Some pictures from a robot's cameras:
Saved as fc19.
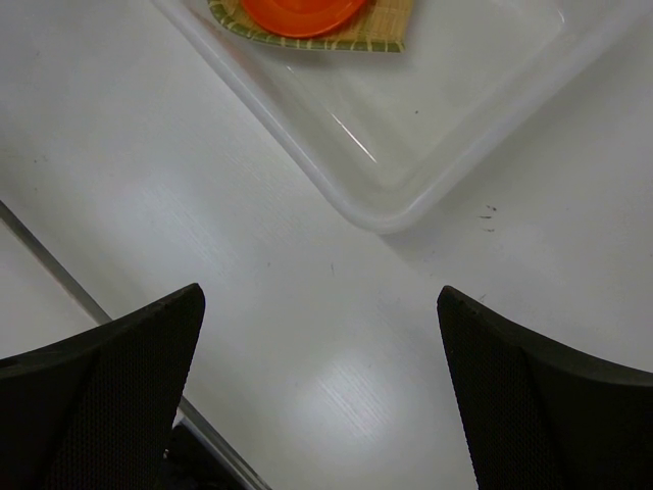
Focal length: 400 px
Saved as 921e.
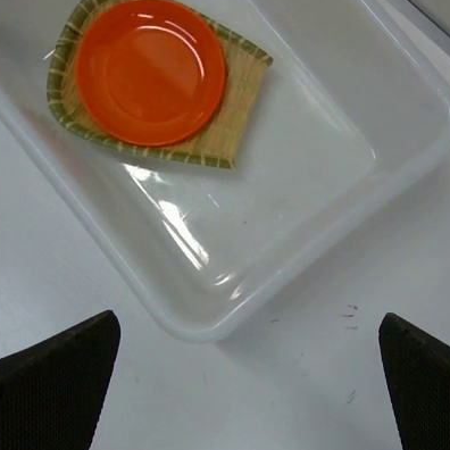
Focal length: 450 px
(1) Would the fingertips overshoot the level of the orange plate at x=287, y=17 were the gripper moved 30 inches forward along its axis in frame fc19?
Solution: Yes.
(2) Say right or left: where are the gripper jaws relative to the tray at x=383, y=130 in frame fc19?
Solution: Left.
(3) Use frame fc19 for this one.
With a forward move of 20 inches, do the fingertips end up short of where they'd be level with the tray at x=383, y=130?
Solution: No.
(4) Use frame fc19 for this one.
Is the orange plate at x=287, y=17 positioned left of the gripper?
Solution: Yes.
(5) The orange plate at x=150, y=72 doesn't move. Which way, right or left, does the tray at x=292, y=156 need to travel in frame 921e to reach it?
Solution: Left.
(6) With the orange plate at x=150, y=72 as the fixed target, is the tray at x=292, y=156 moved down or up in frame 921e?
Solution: Up.
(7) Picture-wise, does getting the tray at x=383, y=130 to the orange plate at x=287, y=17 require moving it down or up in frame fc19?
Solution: Up.
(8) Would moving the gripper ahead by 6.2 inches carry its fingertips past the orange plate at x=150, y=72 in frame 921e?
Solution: No.
